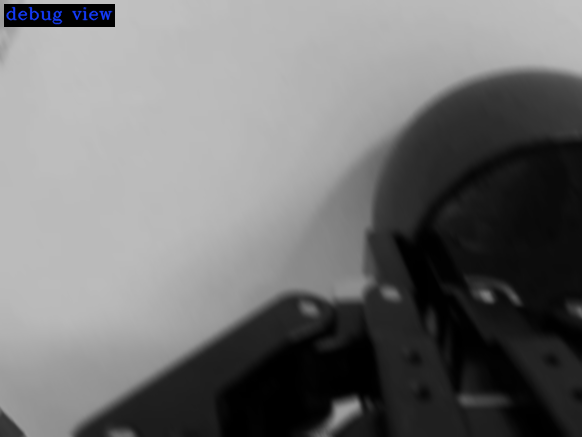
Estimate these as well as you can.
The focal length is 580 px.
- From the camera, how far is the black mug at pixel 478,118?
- 16.9 cm
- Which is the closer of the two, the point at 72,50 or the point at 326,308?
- the point at 326,308
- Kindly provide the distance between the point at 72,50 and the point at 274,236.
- 11.7 cm
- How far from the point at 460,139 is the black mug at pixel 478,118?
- 0.8 cm
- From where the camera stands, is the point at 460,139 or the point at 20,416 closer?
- the point at 460,139
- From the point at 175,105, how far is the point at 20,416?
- 20.8 cm
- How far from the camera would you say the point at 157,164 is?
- 25.3 cm
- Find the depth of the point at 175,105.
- 24.0 cm
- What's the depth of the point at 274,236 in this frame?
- 27.2 cm
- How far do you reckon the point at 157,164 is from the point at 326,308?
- 15.0 cm
